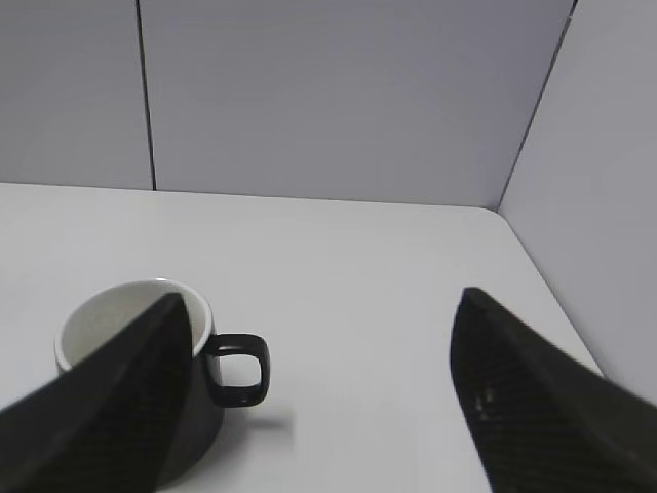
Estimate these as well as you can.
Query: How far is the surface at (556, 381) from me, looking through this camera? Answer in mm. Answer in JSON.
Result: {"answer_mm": 81}
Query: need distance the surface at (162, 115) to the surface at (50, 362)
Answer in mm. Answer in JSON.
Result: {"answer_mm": 254}
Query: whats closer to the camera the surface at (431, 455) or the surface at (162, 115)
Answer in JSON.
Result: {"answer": "surface at (431, 455)"}
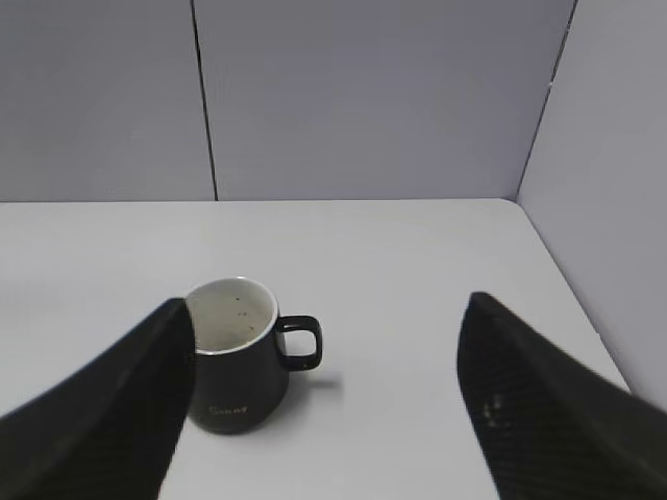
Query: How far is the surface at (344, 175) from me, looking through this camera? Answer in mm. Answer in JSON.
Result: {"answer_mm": 637}
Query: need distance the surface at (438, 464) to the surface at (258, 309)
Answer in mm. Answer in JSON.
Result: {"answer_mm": 178}
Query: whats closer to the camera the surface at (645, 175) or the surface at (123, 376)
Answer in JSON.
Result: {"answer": "surface at (123, 376)"}
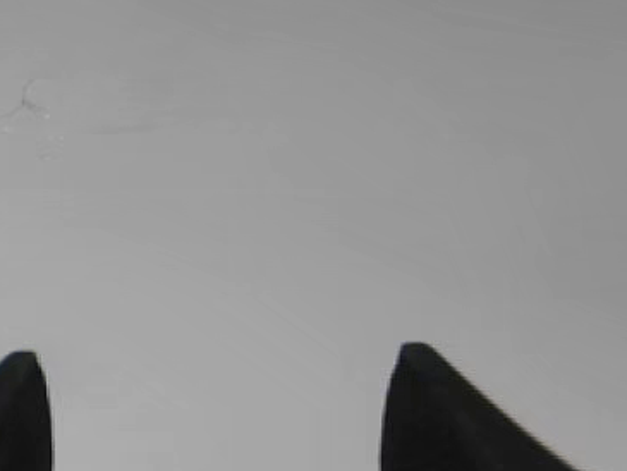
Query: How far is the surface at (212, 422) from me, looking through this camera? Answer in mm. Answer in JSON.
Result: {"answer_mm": 339}
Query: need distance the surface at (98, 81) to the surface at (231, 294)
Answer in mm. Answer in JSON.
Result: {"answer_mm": 156}
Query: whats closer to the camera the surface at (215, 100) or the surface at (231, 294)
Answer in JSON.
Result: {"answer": "surface at (231, 294)"}
